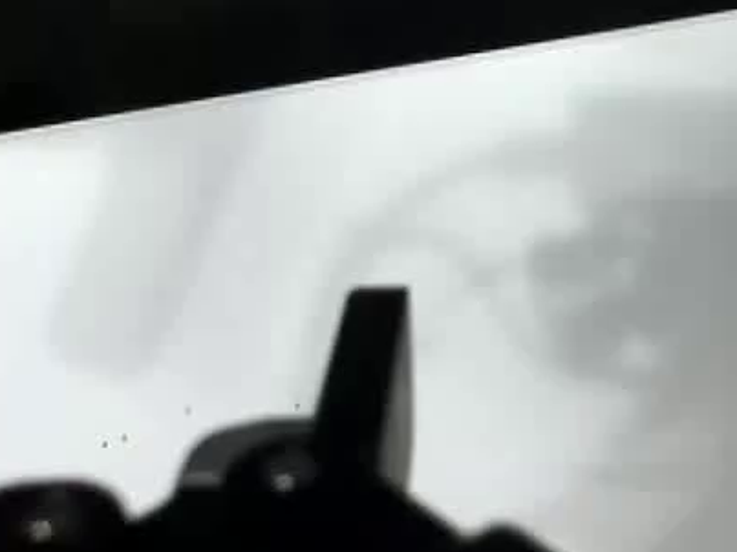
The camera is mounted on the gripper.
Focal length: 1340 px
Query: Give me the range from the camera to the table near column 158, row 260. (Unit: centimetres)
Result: It's about 61.2 centimetres away.
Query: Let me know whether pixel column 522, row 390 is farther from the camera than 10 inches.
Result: Yes.
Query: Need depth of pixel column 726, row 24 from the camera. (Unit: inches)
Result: It's roughly 21.9 inches from the lens.
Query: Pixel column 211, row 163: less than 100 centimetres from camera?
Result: Yes.
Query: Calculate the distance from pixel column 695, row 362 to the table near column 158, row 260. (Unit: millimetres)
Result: Approximately 243 millimetres.
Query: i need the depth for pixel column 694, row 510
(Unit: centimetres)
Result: Estimated at 60.0 centimetres.
